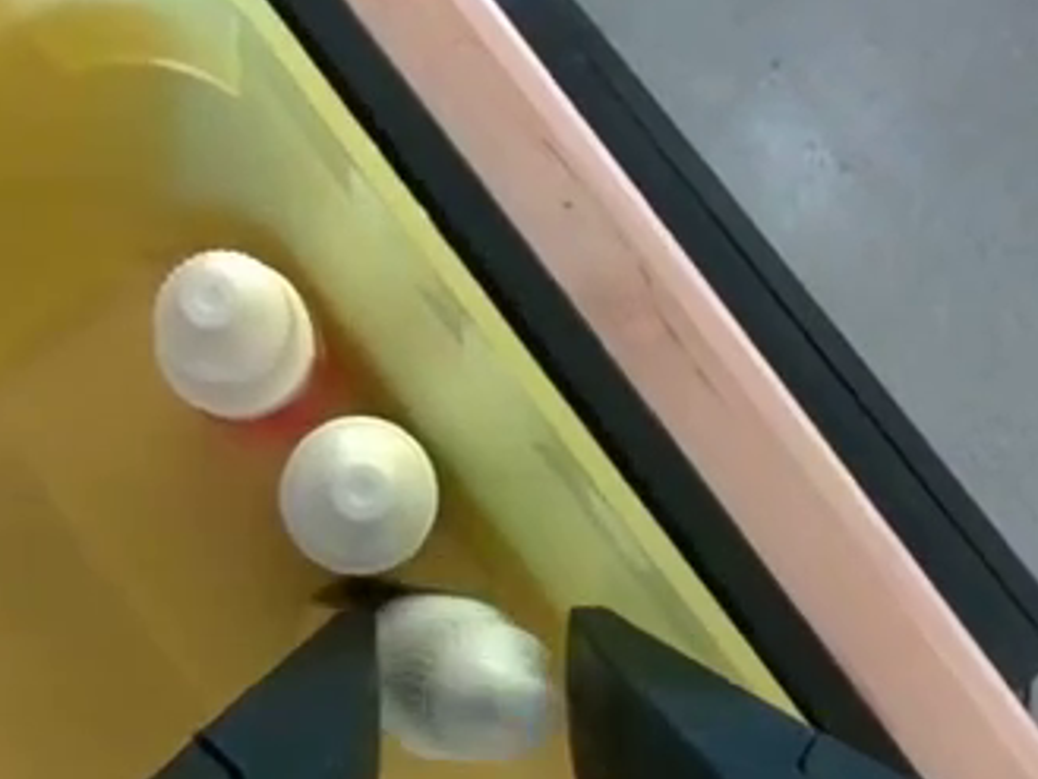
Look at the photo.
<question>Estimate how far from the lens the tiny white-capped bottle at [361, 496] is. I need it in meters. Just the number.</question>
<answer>0.103</answer>
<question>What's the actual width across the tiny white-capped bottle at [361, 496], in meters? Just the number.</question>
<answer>0.017</answer>
